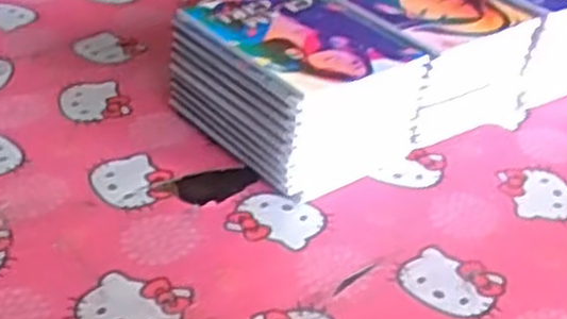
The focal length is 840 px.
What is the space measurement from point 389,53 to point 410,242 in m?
0.178

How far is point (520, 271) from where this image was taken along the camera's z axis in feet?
2.355

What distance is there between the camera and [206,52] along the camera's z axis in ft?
2.623

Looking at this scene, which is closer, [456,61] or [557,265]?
[557,265]

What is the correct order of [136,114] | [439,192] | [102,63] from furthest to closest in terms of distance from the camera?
[102,63] → [136,114] → [439,192]

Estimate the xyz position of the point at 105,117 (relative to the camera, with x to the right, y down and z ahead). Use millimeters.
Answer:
(-189, -45, 883)

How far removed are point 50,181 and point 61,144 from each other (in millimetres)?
66

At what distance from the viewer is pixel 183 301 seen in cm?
65.3

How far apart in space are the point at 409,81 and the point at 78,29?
1.549 ft

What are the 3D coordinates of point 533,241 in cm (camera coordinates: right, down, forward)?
(22.3, 7.4, 75.6)

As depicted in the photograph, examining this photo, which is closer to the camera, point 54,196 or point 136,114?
point 54,196

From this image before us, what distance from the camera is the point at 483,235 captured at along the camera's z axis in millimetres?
757

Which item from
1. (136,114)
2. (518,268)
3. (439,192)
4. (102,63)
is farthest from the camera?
(102,63)

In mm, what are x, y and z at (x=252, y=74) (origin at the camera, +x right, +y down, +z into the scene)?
(-28, -76, 752)

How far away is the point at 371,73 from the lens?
759 mm

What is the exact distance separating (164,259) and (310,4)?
1.058 feet

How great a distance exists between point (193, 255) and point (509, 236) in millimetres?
284

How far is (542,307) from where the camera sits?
0.683 meters

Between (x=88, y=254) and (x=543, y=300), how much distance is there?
377 millimetres

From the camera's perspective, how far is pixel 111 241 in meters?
0.707

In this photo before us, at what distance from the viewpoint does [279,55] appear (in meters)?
0.775

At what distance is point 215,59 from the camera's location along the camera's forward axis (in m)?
0.790
